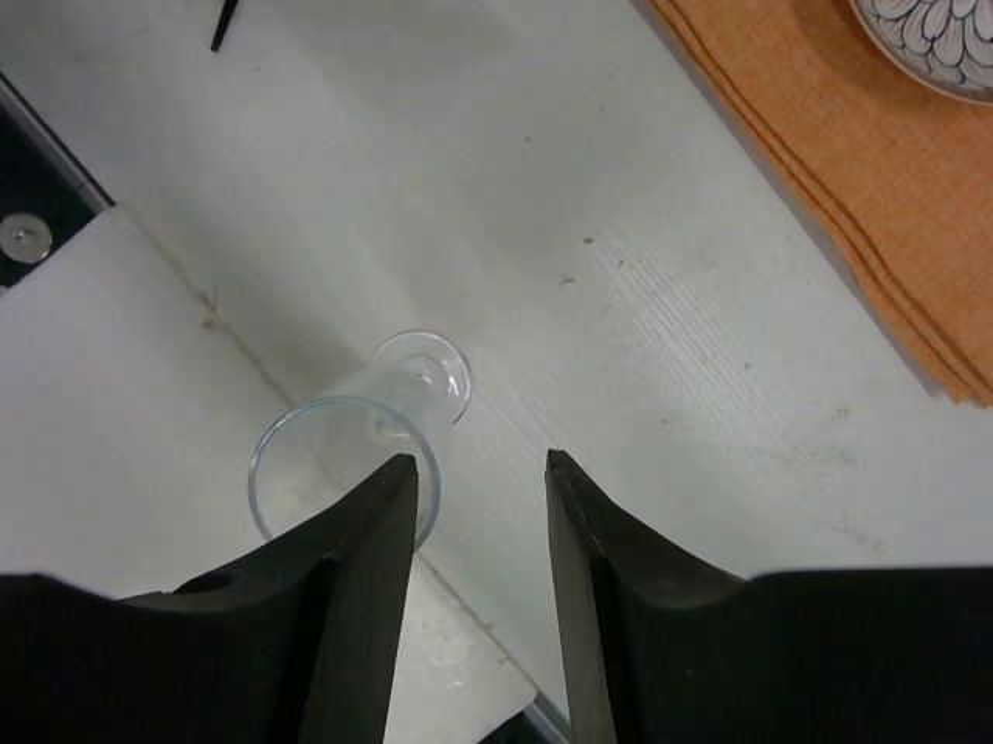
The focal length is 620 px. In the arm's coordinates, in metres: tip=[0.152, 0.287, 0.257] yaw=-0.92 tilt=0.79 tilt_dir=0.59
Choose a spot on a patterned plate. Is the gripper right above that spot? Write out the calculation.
Patterned plate: at (939, 39)
Spot straight below the gripper: (470, 374)
Gap right in the image ≈ 0.279 m
Gap up in the image ≈ 0.195 m
Image right, in the arm's axes = (cos(yaw), sin(yaw)) = (cos(-0.92), sin(-0.92)) = (0.606, -0.796)
Image up, in the arm's axes = (-sin(yaw), cos(yaw)) = (0.796, 0.606)
Move = gap right · image right + gap up · image up = 0.279 · (0.606, -0.796) + 0.195 · (0.796, 0.606) = (0.324, -0.104) m
New position = tip + move = (0.152, 0.287) + (0.324, -0.104) = (0.476, 0.183) m
Distance to move = √(0.324² + (-0.104)²) = 0.340 m
Lined up (within 0.02 m)? 0.340 ≥ 0.02, so no
